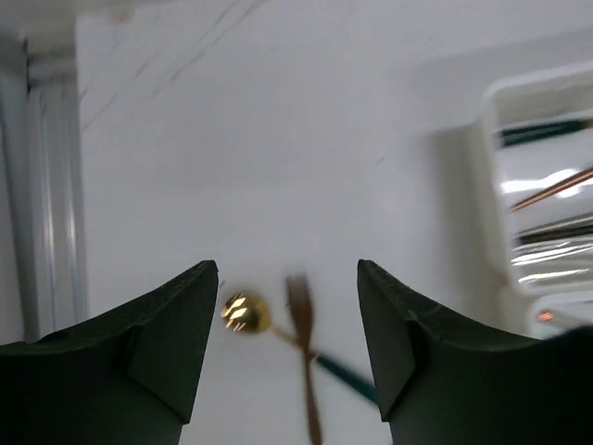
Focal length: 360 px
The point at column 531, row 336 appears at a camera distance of 30.9 centimeters.
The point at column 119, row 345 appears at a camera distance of 7.2 centimeters.
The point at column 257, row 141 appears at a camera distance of 36.6 centimeters.
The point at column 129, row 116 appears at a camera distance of 39.5 centimeters.
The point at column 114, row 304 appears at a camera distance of 38.9 centimeters.
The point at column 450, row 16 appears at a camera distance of 33.7 centimeters.
